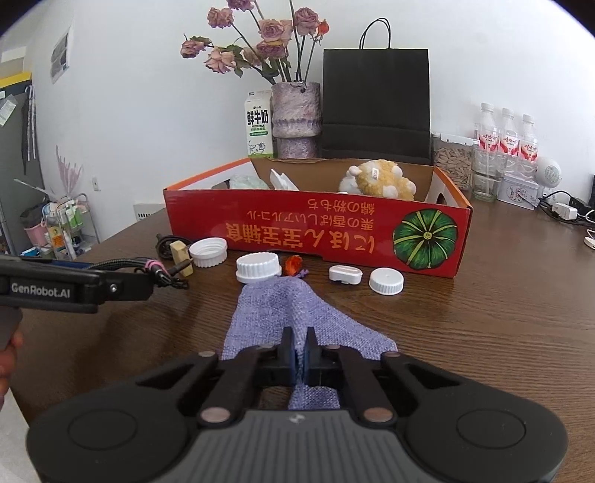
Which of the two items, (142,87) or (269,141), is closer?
(269,141)

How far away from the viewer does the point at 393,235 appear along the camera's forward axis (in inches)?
9.19

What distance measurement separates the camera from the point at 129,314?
8.30 inches

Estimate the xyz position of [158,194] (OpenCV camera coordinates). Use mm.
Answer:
(-612, -325, 1073)

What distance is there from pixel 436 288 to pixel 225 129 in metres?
0.842

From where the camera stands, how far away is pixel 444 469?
0.035 meters

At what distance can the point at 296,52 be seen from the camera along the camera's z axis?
1.792ft

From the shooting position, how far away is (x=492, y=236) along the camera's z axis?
0.321 meters

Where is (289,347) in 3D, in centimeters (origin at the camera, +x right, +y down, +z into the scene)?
(-0.3, 3.0, 10.3)

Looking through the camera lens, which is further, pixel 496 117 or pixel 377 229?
pixel 496 117

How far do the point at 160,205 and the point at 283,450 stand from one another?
1.261 metres

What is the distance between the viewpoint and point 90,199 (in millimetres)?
1332

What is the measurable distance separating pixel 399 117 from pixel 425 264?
449 mm

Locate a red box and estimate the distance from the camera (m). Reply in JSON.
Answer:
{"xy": [315, 230], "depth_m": 0.256}

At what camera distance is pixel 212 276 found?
0.851ft

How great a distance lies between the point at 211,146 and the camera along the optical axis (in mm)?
866

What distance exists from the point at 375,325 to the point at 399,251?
82 millimetres

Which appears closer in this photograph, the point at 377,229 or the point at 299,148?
the point at 377,229

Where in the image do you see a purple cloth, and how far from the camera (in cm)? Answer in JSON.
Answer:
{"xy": [293, 316], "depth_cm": 16.4}
